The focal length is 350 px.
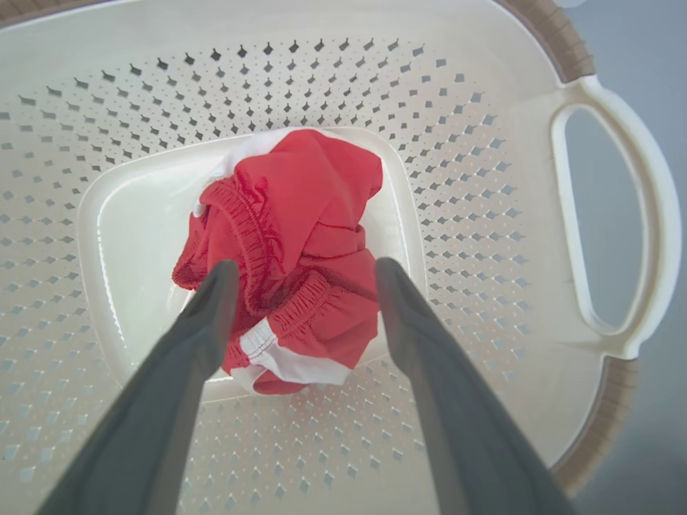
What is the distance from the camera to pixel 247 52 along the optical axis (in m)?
0.174

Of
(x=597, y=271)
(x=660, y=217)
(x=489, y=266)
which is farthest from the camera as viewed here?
(x=597, y=271)

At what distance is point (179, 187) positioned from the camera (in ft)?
0.878

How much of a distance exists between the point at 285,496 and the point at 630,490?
14.93 inches

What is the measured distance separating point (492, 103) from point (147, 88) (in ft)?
0.621

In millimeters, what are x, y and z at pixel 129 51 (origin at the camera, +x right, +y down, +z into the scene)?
(-98, -95, 150)

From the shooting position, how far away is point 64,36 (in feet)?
0.423

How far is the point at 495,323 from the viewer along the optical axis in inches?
9.28

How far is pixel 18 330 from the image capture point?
0.550 ft

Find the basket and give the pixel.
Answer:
[2,179]

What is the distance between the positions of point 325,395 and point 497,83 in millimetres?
223

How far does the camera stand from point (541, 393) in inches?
7.63

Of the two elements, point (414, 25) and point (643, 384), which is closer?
point (414, 25)

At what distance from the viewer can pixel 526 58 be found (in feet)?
0.557

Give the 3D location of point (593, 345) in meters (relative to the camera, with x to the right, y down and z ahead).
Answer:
(0.120, 0.042, 0.176)

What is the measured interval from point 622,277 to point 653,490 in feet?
0.735

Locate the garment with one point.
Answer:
(296,228)

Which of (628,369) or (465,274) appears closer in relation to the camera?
(628,369)

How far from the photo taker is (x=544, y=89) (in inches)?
6.80
